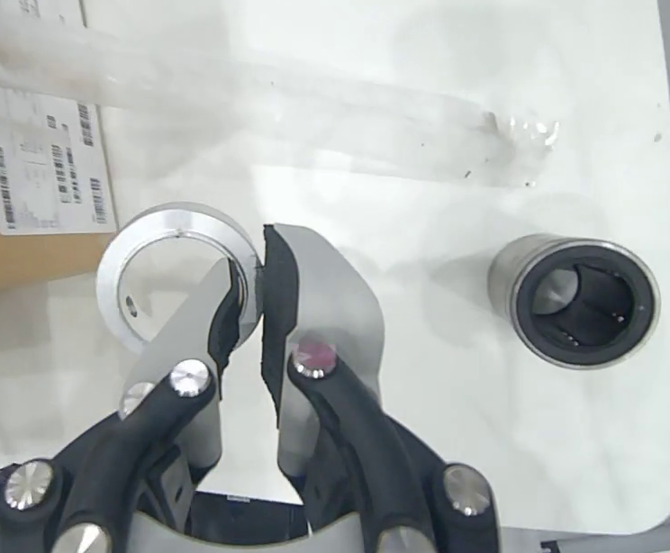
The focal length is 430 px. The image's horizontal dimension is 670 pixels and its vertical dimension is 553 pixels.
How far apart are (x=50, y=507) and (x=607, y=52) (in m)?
0.28

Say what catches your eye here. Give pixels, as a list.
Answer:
- short black-bored metal cylinder (574, 302)
- silver metal ring (153, 262)

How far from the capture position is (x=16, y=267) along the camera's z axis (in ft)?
0.67

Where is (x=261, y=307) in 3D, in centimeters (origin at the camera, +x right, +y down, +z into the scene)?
(-2.4, 1.0, 13.1)

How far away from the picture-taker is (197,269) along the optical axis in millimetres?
288

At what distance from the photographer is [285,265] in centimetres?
11.3

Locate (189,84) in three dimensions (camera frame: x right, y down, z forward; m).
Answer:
(-0.099, -0.130, 0.273)

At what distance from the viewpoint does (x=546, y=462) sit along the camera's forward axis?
0.26 meters

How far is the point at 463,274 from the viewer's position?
253 millimetres

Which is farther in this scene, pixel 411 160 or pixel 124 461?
pixel 411 160

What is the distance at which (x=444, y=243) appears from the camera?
9.96 inches

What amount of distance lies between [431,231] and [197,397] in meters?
0.20

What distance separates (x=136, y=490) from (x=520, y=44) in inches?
10.27

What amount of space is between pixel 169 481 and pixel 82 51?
1.022 feet

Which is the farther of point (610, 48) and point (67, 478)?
point (610, 48)

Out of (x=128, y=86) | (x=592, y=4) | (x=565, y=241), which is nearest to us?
(x=565, y=241)

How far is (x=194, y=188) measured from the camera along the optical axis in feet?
0.93

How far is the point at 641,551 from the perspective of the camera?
77.1 cm
